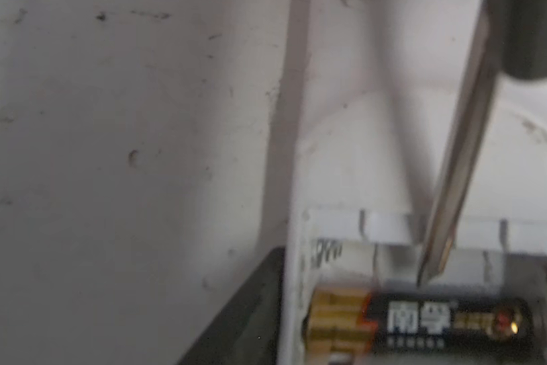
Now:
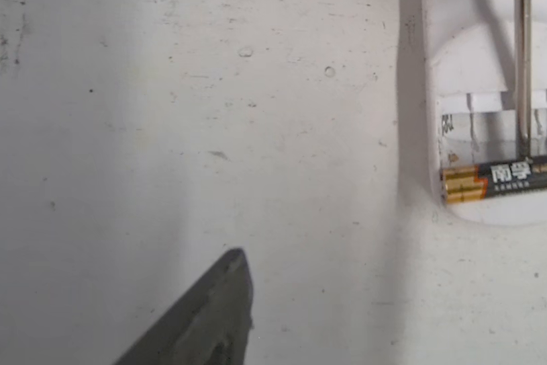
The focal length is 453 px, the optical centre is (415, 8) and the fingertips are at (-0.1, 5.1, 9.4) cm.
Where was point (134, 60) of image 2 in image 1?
out of view
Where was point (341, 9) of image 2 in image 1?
[166, 60]
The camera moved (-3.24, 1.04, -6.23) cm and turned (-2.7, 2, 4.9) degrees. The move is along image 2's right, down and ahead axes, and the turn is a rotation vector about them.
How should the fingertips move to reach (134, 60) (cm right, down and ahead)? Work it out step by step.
Match in image 1: out of view, so can't triangulate
Depth ~ 16.0 cm
Right of the camera ~ -10.0 cm
Down from the camera ~ 1.7 cm
Offset = (right, down, depth) - fingertips = (-10.0, 1.7, 16.0) - (-0.1, 5.1, 9.4) = (-9.9, -3.4, 6.6) cm
Between the fingers? no
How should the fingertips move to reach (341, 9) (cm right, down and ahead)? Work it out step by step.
Match in image 1: (166, 60)
Lens distortion: small
With the camera's turn undone = (166, 60) rotated by (2.7, -2, -4.9) degrees = (151, 61)
Disparity in x = 151 - 341 = -190 px
Pixels from centre = 151 - 415 = -264 px
Depth = (focal length * move right - pixels from centre * move ahead) / disparity = (453 * (-3.24) - (-264) * (-6.23)) / (-190) = (-1467.72 - 1644.72) / (-190) = -3112.44 / (-190) = 16.4 cm
Right of the camera = (x - centre x) * depth / focal length = (341 - 415) * 16.4 / 453 = -2.7 cm
Down from the camera = (y - centre y) * depth / focal length = (9 - 8) * 16.4 / 453 = 0.0 cm
Offset = (right, down, depth) - fingertips = (-2.7, 0.0, 16.4) - (-0.1, 5.1, 9.4) = (-2.6, -5.1, 7.0) cm
Between the fingers? no
